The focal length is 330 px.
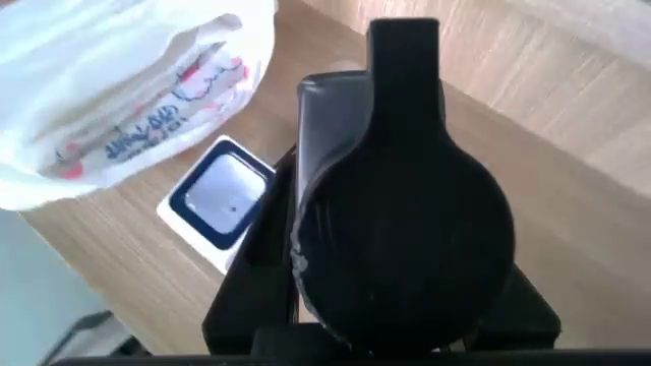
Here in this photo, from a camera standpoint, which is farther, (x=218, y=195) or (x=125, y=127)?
(x=125, y=127)

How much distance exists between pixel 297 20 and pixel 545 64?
0.353 metres

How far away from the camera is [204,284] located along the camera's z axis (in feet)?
1.149

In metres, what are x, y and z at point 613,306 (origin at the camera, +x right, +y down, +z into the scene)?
(0.315, 0.138, 0.356)

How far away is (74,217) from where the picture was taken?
378mm

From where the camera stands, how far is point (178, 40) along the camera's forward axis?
461 millimetres

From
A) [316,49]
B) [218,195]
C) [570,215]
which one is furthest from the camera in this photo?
[316,49]

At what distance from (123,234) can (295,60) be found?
325 millimetres

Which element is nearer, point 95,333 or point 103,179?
point 103,179

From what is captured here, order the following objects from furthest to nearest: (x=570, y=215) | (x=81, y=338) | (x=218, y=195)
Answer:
(x=81, y=338) > (x=570, y=215) > (x=218, y=195)

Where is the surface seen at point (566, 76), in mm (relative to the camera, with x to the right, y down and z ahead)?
(271, -116, 368)

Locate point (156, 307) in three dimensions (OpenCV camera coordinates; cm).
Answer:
(-17.4, 13.2, 33.9)

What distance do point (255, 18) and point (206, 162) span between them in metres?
0.204

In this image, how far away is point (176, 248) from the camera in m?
0.366

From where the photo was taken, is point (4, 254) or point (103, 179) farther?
point (4, 254)

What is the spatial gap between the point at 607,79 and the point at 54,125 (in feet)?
2.092

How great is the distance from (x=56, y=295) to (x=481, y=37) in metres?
1.334

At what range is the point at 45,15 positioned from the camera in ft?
1.091

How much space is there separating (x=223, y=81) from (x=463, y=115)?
0.339 metres

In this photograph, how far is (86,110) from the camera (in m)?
0.426

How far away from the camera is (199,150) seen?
1.374 ft

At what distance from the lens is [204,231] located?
31.3 cm

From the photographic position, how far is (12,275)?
105.9 centimetres
